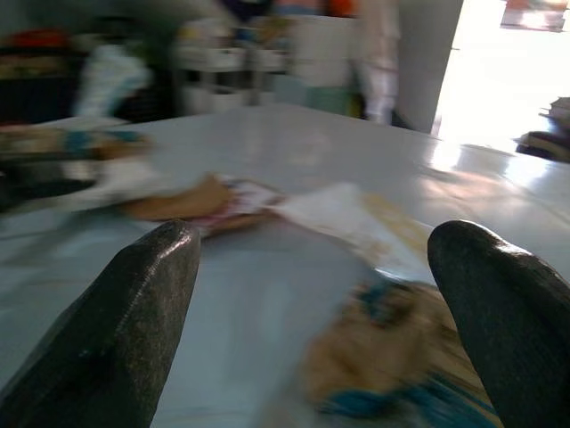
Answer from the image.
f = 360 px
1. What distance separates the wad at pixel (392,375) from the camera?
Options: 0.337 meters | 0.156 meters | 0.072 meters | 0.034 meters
0.156 meters
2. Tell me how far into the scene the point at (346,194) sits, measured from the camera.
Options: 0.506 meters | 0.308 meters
0.308 meters
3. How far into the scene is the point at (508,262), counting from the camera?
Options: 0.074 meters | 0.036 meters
0.074 meters
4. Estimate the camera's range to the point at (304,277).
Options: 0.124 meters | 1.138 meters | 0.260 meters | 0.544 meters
0.260 meters
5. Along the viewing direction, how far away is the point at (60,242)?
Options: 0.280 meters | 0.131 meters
0.280 meters
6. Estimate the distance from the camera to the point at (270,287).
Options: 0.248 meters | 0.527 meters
0.248 meters
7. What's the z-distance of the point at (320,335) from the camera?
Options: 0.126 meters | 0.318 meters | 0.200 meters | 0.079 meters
0.200 meters
